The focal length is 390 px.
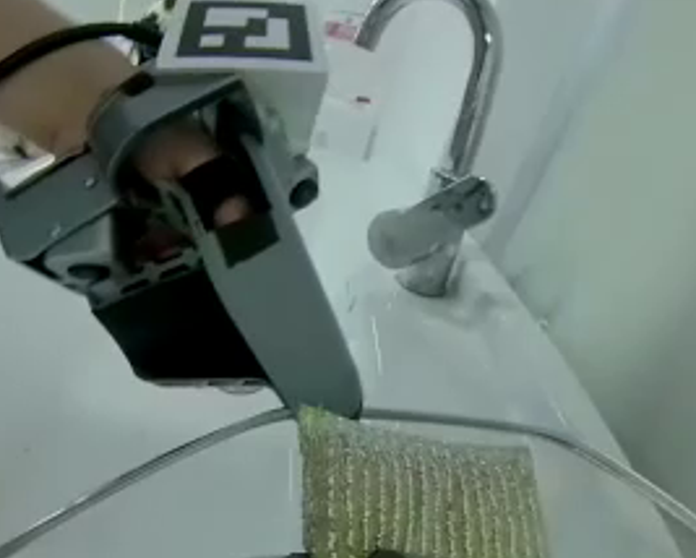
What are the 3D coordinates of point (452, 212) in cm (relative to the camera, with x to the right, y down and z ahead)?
(6.8, -4.5, 25.9)

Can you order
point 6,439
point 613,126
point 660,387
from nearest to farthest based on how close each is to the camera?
point 6,439
point 660,387
point 613,126

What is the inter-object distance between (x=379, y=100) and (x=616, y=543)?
1.60 m

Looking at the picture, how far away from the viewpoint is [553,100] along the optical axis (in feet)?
1.75

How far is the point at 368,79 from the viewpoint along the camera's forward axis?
1.49 m

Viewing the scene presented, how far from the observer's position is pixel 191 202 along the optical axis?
5.28 inches

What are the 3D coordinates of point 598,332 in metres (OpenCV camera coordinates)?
(0.260, 0.047, 0.367)

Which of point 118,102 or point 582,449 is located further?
point 582,449

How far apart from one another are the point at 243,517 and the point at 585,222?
47.5cm

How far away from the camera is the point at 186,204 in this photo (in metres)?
0.13

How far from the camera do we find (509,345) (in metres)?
0.27

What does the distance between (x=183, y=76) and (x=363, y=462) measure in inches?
5.83

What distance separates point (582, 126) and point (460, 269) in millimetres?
313

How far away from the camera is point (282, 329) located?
0.430ft

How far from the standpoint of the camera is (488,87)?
0.30 m

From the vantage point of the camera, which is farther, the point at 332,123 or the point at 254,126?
the point at 332,123

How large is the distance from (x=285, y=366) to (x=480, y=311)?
23.0 centimetres

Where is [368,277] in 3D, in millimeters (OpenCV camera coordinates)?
(21, -2, 394)

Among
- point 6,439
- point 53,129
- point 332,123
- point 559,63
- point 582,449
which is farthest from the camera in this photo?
point 332,123

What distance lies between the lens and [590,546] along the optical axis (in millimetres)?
144

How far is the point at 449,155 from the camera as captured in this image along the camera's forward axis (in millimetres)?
331

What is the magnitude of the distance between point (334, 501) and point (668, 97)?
0.49 meters

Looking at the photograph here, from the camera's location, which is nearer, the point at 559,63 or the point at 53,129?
the point at 53,129
